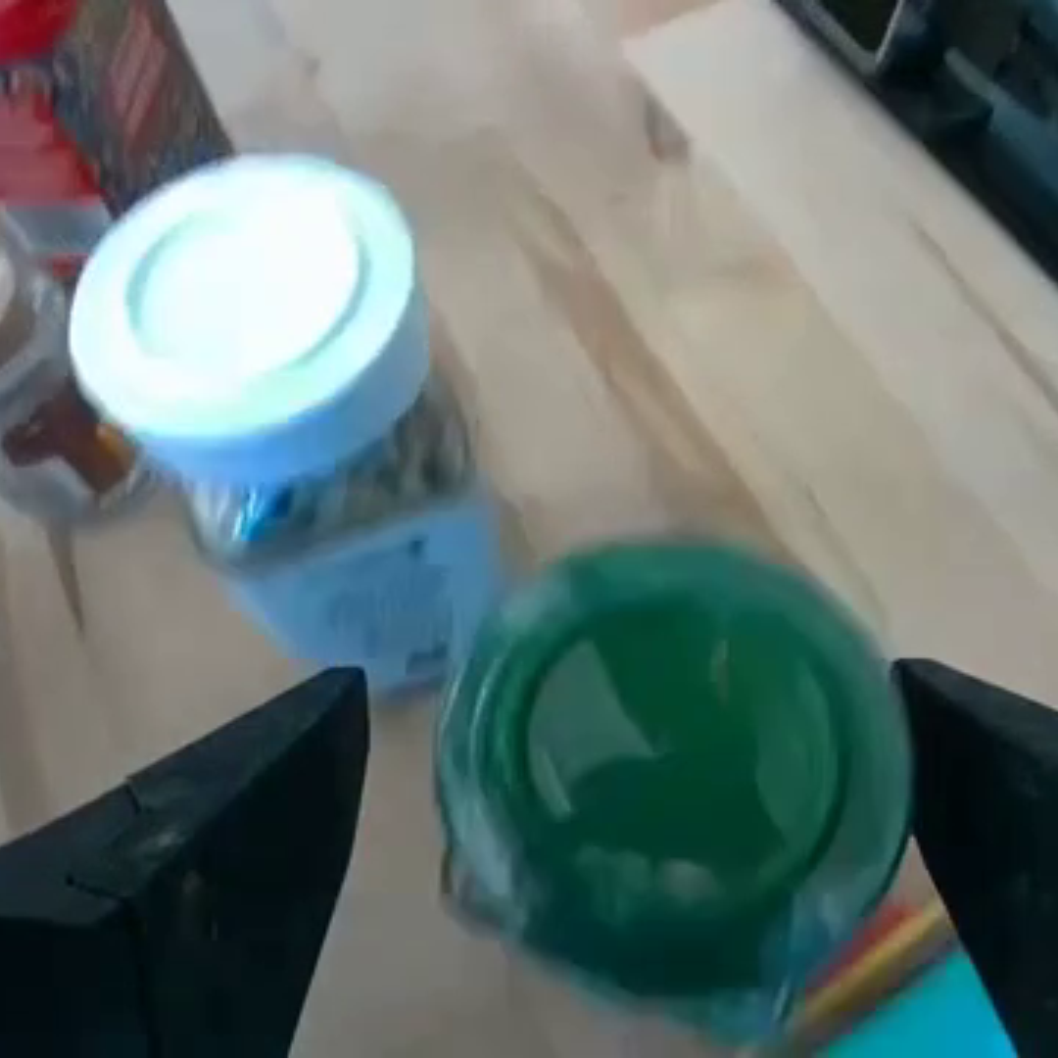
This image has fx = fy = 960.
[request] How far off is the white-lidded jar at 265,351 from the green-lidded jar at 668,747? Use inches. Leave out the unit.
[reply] 2.6
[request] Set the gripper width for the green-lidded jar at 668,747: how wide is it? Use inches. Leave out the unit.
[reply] 1.8
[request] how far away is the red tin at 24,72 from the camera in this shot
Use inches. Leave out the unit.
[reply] 7.9
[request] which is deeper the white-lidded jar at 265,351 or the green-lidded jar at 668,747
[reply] white-lidded jar
